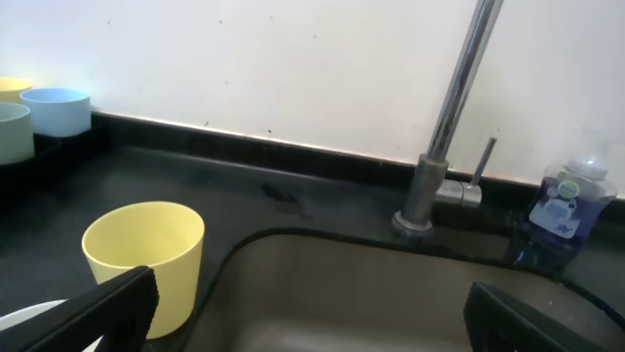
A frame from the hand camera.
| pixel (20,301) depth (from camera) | 25.6 centimetres |
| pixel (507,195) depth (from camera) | 50.0 centimetres |
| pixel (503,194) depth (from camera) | 50.0 centimetres |
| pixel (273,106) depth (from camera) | 47.8 centimetres |
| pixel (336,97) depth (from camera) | 46.6 centimetres |
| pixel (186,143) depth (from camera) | 50.0 centimetres |
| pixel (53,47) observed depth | 46.6 centimetres |
